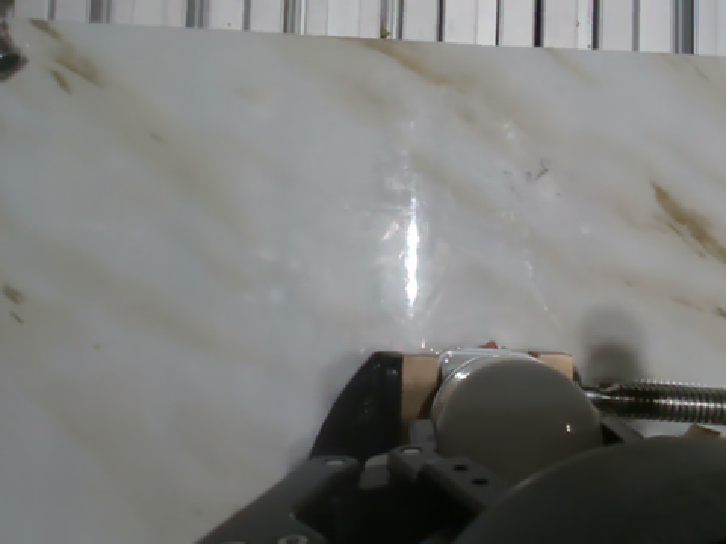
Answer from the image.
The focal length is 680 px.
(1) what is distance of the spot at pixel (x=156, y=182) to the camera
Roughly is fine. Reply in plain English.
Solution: In this image, the depth of the spot at pixel (x=156, y=182) is roughly 32 cm.
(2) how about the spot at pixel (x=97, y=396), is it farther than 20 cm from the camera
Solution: yes
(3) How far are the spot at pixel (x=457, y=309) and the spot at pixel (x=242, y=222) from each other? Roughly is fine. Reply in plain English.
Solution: The actual distance between the spot at pixel (x=457, y=309) and the spot at pixel (x=242, y=222) is close to 11 cm.
